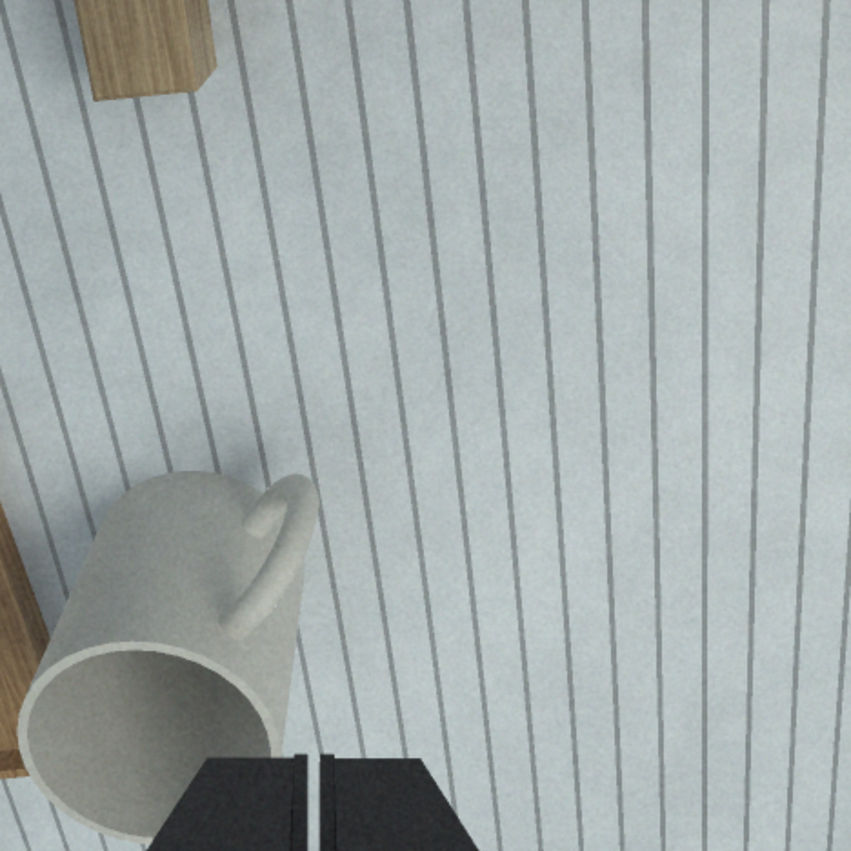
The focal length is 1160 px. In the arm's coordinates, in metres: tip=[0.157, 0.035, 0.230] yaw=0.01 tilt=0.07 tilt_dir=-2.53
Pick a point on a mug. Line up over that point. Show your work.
Mug: at (180, 602)
Where the gripper would land: (375, 102)
Error right in the image ≈ -0.053 m
Error up in the image ≈ -0.131 m
Image right, in the arm's axes = (cos(yaw), sin(yaw)) = (cos(0.01), sin(0.01)) = (1.000, 0.010)
Image up, in the arm's axes = (-sin(yaw), cos(yaw)) = (-0.010, 1.000)
Move = error right × image right + error up × image up = -0.053 × (1.000, 0.010) + (-0.131) × (-0.010, 1.000) = (-0.052, -0.132) m
Target = tip + move = (0.157, 0.035) + (-0.052, -0.132) = (0.105, -0.097) m
Distance to move = √((-0.052)² + (-0.132)²) = 0.142 m
Lined up before moving (within 0.02 m)? 0.142 ≥ 0.02, so no
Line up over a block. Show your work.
Block: at (144, 33)
Where the gripper would land: (375, 102)
Error right in the image ≈ -0.061 m
Error up in the image ≈ 0.025 m
Image right, in the arm's axes = (cos(yaw), sin(yaw)) = (cos(0.01), sin(0.01)) = (1.000, 0.010)
Image up, in the arm's axes = (-sin(yaw), cos(yaw)) = (-0.010, 1.000)
Move = error right × image right + error up × image up = -0.061 × (1.000, 0.010) + 0.025 × (-0.010, 1.000) = (-0.061, 0.024) m
Target = tip + move = (0.157, 0.035) + (-0.061, 0.024) = (0.096, 0.059) m
Distance to move = √((-0.061)² + 0.024²) = 0.066 m
Lined up before moving (within 0.02 m)? 0.066 ≥ 0.02, so no
